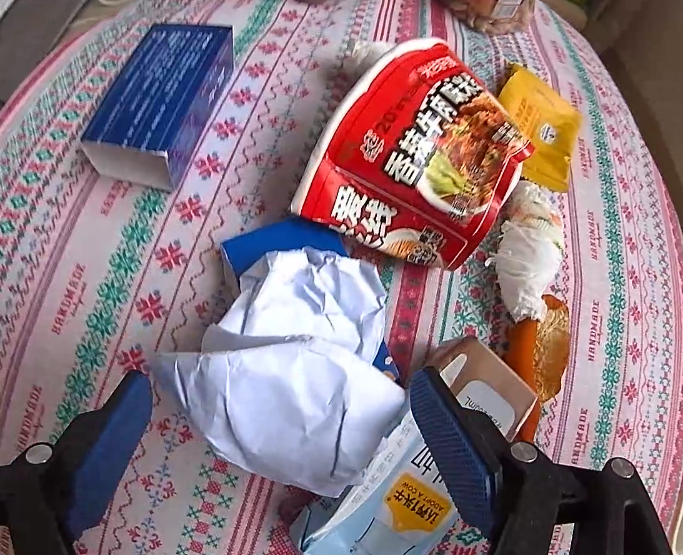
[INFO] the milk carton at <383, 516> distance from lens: 0.138 meters.
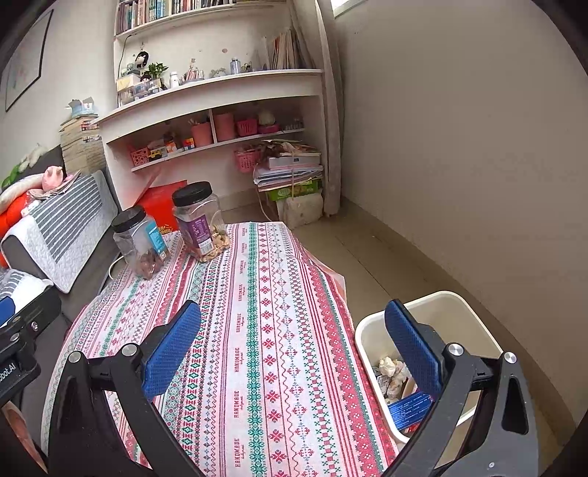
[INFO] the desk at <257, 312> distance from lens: 0.365 meters.
